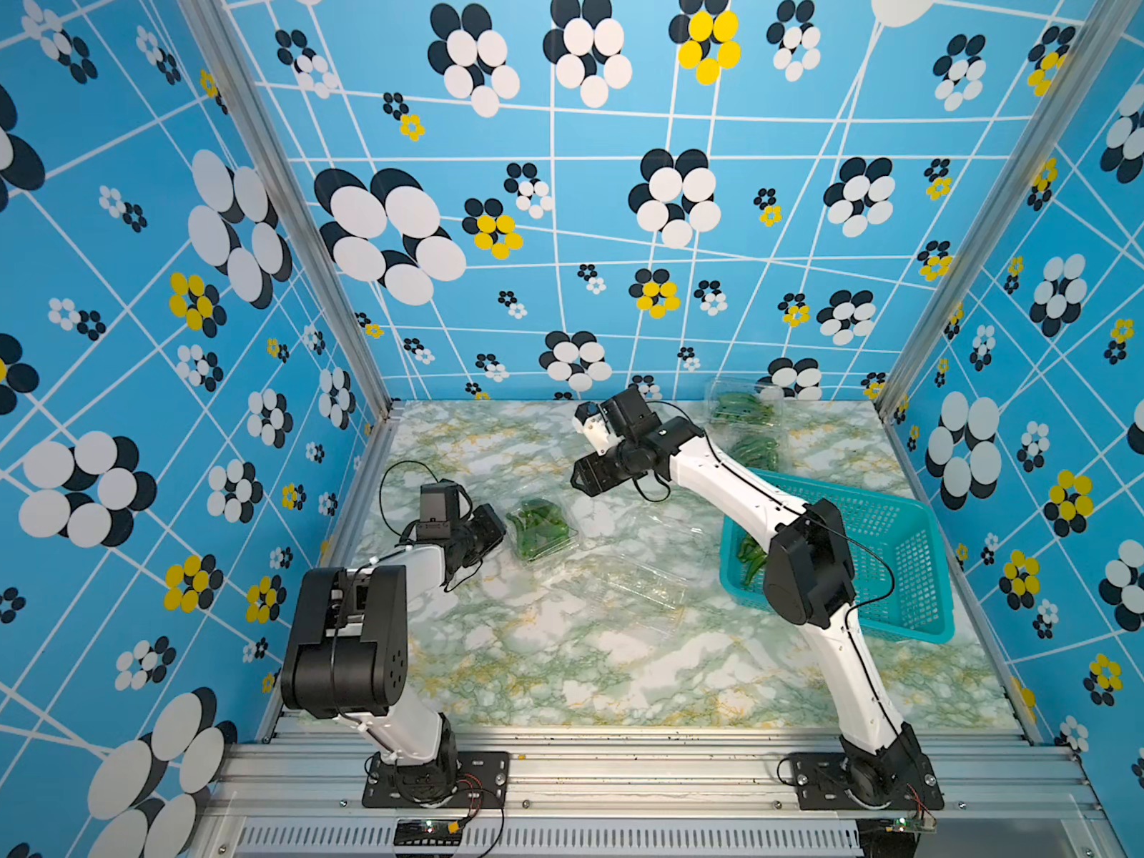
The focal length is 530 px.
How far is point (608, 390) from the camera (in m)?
1.235
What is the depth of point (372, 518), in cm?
104.3
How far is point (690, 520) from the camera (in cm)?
103.0
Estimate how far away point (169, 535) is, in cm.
66.7
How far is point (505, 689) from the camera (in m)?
0.835
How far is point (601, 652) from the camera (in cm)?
87.1
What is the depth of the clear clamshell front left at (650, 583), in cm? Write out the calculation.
Real size ≈ 15.8 cm
Opposite edges: (610, 564), (689, 602)
Apparent size = √((689 - 610)² + (602 - 564)²) = 88 px
Distance = focal length · real size / apparent size = 530 · 15.8 / 88 = 95.2 cm
